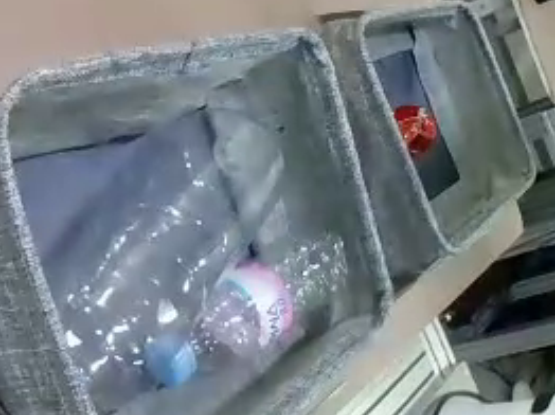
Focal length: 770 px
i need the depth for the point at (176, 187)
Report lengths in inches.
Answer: approximately 20.8 in
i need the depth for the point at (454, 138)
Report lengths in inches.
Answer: approximately 34.0 in
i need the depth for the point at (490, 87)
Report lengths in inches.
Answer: approximately 33.3 in
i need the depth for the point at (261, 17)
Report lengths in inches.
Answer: approximately 26.3 in
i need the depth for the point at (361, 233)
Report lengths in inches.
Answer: approximately 21.7 in
